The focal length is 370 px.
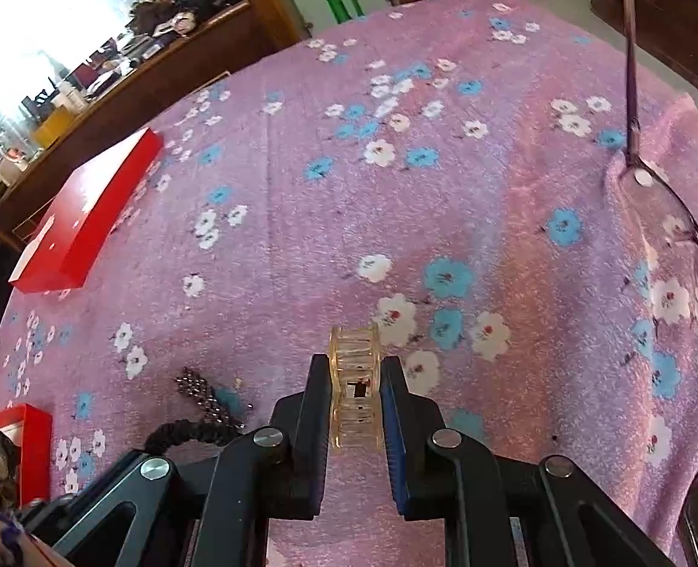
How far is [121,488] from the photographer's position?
58 millimetres

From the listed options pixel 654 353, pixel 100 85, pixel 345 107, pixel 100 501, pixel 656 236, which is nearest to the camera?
pixel 100 501

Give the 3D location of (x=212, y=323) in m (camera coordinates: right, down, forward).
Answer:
(-0.087, 0.026, 0.224)

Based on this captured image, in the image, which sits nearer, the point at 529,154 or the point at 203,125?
the point at 529,154

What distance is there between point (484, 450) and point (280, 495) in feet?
0.150

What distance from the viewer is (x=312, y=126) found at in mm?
310

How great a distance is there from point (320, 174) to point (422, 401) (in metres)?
0.207

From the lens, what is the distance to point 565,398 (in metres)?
0.129

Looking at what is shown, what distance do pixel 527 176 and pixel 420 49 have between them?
228 millimetres

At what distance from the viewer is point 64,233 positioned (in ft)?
1.142

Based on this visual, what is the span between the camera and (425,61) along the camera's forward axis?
0.308 metres

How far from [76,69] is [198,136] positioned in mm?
644

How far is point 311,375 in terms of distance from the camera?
0.353ft

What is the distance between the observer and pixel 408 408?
3.63 inches

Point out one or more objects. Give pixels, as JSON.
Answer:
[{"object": "clear hair clip", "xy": [354, 385]}]

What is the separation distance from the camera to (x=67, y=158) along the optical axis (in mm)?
651

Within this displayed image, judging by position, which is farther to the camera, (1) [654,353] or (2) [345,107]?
(2) [345,107]

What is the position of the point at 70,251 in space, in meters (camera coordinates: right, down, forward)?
(-0.302, -0.032, 0.316)
